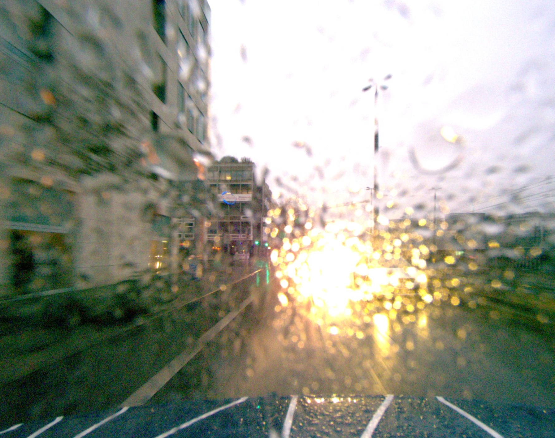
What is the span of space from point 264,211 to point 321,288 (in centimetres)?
5154

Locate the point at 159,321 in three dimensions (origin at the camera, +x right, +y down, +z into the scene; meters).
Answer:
(-2.97, 2.59, 7.09)

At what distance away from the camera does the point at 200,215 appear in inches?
485

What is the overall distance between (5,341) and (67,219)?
7.25 metres

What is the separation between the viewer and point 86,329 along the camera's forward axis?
603 centimetres

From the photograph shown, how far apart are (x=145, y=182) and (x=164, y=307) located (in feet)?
10.8

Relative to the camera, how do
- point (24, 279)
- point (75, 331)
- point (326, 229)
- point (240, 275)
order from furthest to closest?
point (326, 229) > point (240, 275) > point (24, 279) > point (75, 331)

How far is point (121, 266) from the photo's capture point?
42.4 ft

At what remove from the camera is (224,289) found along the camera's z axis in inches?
514

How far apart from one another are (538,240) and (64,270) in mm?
70452

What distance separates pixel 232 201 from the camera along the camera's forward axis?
62.0 meters

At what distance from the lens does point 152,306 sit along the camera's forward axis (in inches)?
331

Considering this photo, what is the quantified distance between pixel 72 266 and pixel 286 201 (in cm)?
5952

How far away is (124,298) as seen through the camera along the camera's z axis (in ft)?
27.9

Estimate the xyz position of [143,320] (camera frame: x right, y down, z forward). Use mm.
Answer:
(-3346, 2560, 7058)

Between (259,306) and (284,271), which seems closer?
(259,306)

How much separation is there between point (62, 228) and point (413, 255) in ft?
46.0

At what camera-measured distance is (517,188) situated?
15774 mm

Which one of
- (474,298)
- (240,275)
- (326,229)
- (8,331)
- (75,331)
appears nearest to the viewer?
(8,331)

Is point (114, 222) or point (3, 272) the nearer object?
point (3, 272)

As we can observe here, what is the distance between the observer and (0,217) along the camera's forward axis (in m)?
8.19

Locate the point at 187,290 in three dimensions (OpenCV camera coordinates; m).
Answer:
(-3.67, 2.99, 11.66)

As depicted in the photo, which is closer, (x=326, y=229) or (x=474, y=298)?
(x=474, y=298)
